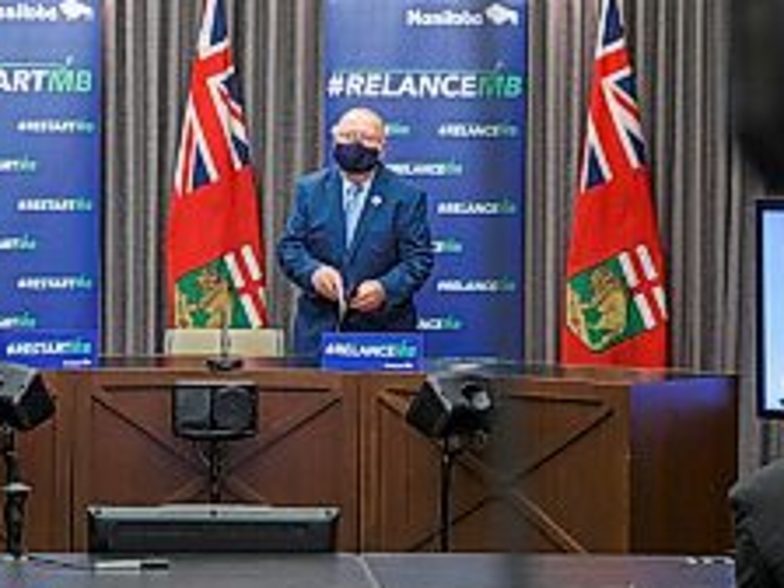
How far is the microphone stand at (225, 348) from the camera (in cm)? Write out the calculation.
Edges: (224, 324), (224, 373)
Physical size ≈ 11.4 cm
Size in the image = 373 - 324 = 49 px
Focal length ≈ 2400 px
Depth = focal length · physical size / size in the image = 2400 · 11.4 / 49 = 558.4 cm
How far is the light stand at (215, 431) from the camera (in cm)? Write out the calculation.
Edges: (215, 382), (215, 502)
Physical size ≈ 27.1 cm
Size in the image = 502 - 382 = 120 px
Depth = focal length · physical size / size in the image = 2400 · 27.1 / 120 = 542.0 cm
